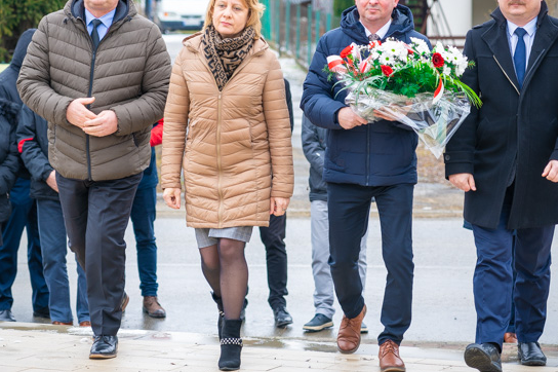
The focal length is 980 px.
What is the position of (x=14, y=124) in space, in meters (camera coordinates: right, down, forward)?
(-2.19, -0.51, 8.10)

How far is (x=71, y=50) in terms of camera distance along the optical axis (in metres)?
6.01

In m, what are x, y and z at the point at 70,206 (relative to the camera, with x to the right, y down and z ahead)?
(-1.31, 0.13, 6.13)

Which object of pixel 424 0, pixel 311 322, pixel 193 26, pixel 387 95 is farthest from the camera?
pixel 193 26

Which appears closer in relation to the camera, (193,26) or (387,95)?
(387,95)

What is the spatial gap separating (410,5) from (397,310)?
2325cm

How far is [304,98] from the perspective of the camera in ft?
19.5

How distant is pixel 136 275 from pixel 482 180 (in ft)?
16.8

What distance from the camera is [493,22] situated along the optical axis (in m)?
5.73

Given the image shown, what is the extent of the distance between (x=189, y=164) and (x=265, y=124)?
506 mm

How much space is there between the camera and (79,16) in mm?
6016

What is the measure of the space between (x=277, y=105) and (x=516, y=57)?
1419 mm

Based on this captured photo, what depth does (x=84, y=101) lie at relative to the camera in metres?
5.87

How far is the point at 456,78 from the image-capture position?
5.58 meters

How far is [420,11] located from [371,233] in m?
18.2

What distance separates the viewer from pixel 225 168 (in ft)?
18.7

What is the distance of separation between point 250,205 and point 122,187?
88cm

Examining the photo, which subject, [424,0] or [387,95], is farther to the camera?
[424,0]

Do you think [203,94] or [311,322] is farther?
[311,322]

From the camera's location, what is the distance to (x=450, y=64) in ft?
18.1

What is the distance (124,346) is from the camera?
6.30m

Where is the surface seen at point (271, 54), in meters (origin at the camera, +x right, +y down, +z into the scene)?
(-0.05, -0.79, 5.88)

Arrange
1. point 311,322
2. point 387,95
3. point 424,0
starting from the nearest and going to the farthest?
point 387,95
point 311,322
point 424,0
